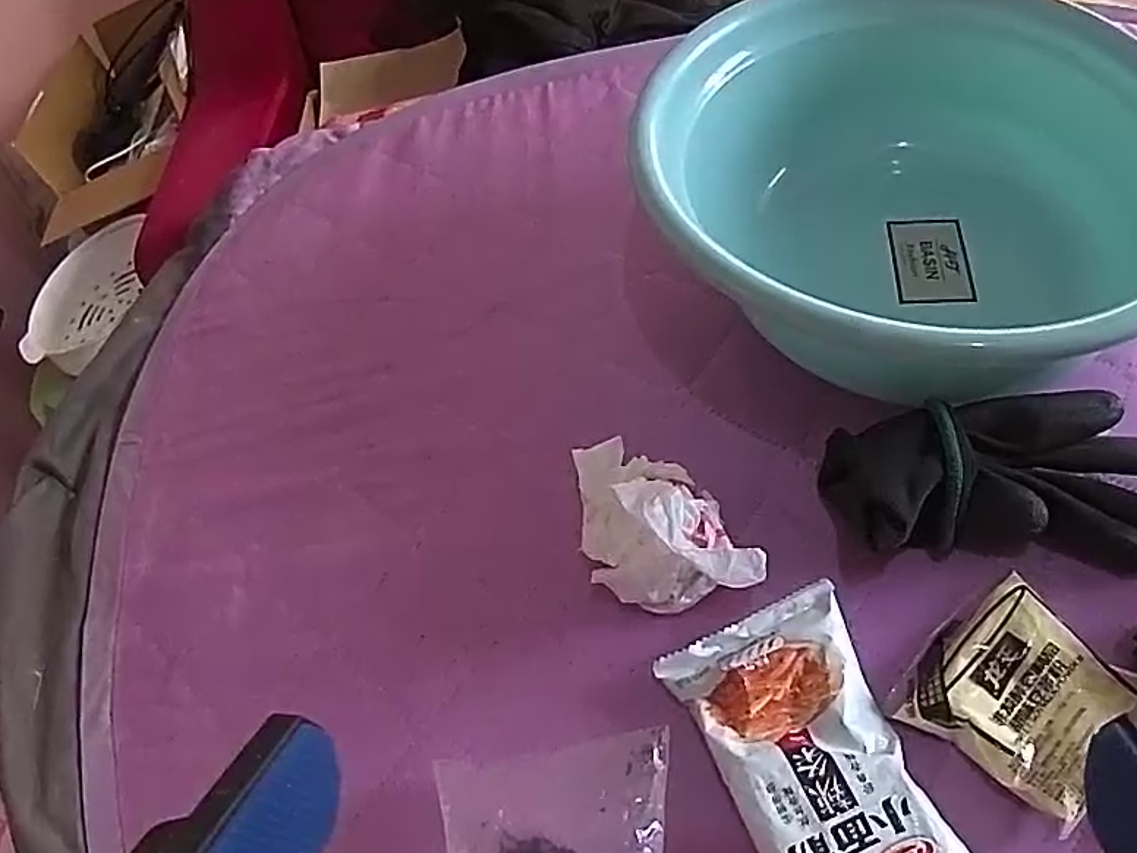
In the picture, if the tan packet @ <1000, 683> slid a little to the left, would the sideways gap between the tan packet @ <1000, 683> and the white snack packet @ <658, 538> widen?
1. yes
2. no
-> 2.
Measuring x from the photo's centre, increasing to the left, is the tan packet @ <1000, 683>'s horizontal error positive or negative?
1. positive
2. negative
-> 2.
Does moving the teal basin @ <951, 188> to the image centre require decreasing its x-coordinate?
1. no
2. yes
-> 2.
